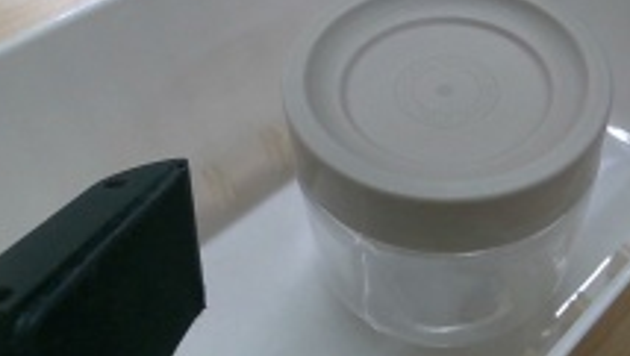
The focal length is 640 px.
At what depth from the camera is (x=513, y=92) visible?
5.88 inches

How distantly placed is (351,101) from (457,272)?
0.158 feet

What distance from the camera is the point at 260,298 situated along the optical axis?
22.4cm

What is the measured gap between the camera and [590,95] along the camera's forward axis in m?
0.140

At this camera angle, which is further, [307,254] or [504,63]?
[307,254]

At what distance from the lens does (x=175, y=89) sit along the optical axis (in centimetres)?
21.1

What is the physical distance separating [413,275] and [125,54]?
0.346 ft

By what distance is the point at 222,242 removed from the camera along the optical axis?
9.45 inches

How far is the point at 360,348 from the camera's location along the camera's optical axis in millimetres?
208

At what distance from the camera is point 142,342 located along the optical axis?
84 mm

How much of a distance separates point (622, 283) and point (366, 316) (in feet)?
0.265

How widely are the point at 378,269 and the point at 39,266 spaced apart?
0.100 m

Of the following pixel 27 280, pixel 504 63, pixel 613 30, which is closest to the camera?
pixel 27 280

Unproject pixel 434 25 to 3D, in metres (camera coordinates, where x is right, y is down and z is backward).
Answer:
(0.032, -0.041, -0.168)

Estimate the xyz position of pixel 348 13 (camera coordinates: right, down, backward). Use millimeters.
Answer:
(9, -44, -169)

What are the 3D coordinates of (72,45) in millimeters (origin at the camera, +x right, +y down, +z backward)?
(-64, -36, -185)

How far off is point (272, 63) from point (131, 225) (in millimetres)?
155

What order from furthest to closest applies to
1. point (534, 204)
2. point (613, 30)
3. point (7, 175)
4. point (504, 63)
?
point (613, 30) > point (7, 175) > point (504, 63) > point (534, 204)

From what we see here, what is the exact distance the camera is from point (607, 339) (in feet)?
0.636

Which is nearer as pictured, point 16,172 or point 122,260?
point 122,260

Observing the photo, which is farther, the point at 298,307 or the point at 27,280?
the point at 298,307

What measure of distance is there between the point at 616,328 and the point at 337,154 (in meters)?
0.121

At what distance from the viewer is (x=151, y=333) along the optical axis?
8.6 cm
